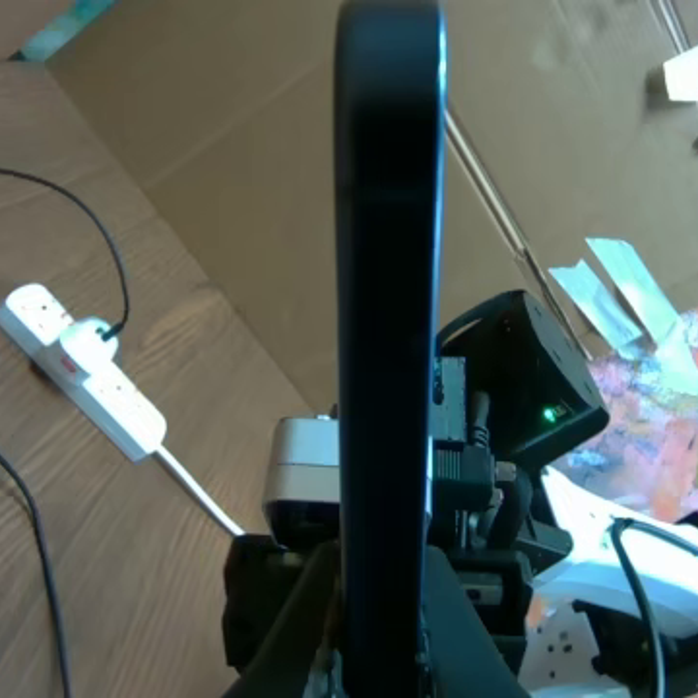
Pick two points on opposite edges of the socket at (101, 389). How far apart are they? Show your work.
True size ≈ 20.7 cm
Endpoints: (9, 294), (158, 447)
Size in pixels = √((158 − 9)² + (447 − 294)²) = 214 px
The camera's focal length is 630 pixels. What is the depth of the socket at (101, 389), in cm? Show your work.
Depth = focal length × true size / size in pixels = 630 × 20.7 / 214 = 60.9 cm
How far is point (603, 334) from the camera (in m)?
1.016
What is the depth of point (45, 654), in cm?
48.3
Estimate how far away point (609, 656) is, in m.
0.460
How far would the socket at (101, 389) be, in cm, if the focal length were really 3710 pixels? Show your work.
Depth = focal length × true size / size in pixels = 3710 × 20.7 / 214 = 358.9 cm
